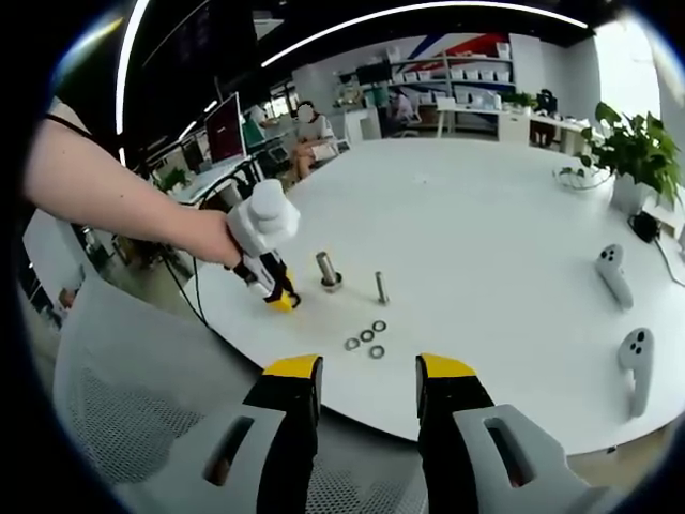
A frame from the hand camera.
From this vantage point, how far off is the spot at pixel (400, 265)?
a: 37.8 cm b: 17.4 cm
a
Any idea how far the spot at pixel (285, 337) is from the spot at pixel (381, 97)?
a: 118.0 cm b: 473.2 cm c: 947.5 cm d: 236.3 cm
b
I need the depth offset of the spot at pixel (285, 337) relative to the spot at pixel (366, 420), please.
a: 10.9 cm b: 86.8 cm c: 43.5 cm d: 21.8 cm
a
Any idea how far the spot at pixel (400, 265) is from the spot at pixel (489, 182)?
a: 59.6 cm b: 41.5 cm
b
If I'm looking through this camera, how far away is the spot at pixel (304, 337)?
a: 21.4 cm b: 30.6 cm
b
Identify the one closer to the camera: the spot at pixel (489, 182) or the spot at pixel (381, 97).
a: the spot at pixel (381, 97) b: the spot at pixel (489, 182)
b
From this vantage point, how far off is the spot at pixel (172, 241)?
a: 19.6 cm b: 7.2 cm c: 11.9 cm
a
Straight-line distance, the spot at pixel (172, 241) to the spot at pixel (304, 337)?
a: 45.8 cm b: 95.0 cm c: 22.1 cm
c
